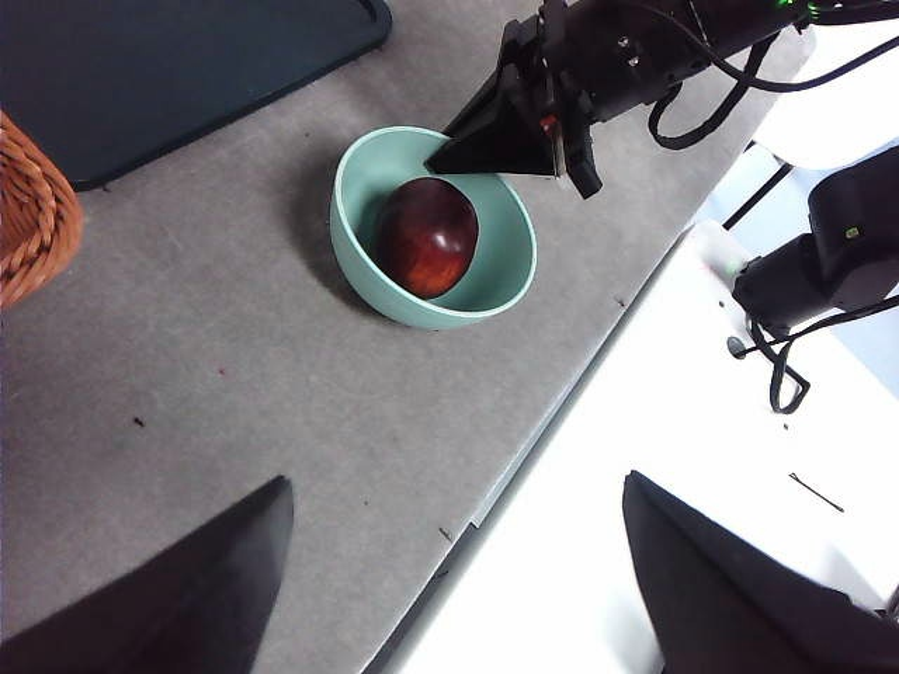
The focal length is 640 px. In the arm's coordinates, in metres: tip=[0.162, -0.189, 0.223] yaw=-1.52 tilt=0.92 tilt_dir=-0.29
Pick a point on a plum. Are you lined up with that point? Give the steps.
Plum: pixel (424, 233)
Going straight down, the gripper lands at: (283, 603)
Offset right in the image ≈ 0.039 m
Offset up in the image ≈ 0.172 m
Image right, in the arm's axes = (cos(yaw), sin(yaw)) = (cos(-1.52), sin(-1.52)) = (0.051, -0.999)
Image up, in the arm's axes = (-sin(yaw), cos(yaw)) = (0.999, 0.051)
Move = offset right · image right + offset up · image up = 0.039 · (0.051, -0.999) + 0.172 · (0.999, 0.051) = (0.174, -0.030) m
Target = tip + move = (0.162, -0.189) + (0.174, -0.030) = (0.336, -0.219) m
Length of the move = √(0.174² + (-0.030)²) = 0.177 m
Lined up (within 0.02 m)? 0.177 ≥ 0.02, so no
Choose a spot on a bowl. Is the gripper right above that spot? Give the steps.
Bowl: pixel (495, 288)
Going straight down, the gripper lands at: (283, 603)
Offset right in the image ≈ 0.094 m
Offset up in the image ≈ 0.168 m
Image right, in the arm's axes = (cos(yaw), sin(yaw)) = (cos(-1.52), sin(-1.52)) = (0.051, -0.999)
Image up, in the arm's axes = (-sin(yaw), cos(yaw)) = (0.999, 0.051)
Move = offset right · image right + offset up · image up = 0.094 · (0.051, -0.999) + 0.168 · (0.999, 0.051) = (0.173, -0.085) m
Target = tip + move = (0.162, -0.189) + (0.173, -0.085) = (0.335, -0.274) m
Length of the move = √(0.173² + (-0.085)²) = 0.193 m
Lined up (within 0.02 m)? 0.193 ≥ 0.02, so no
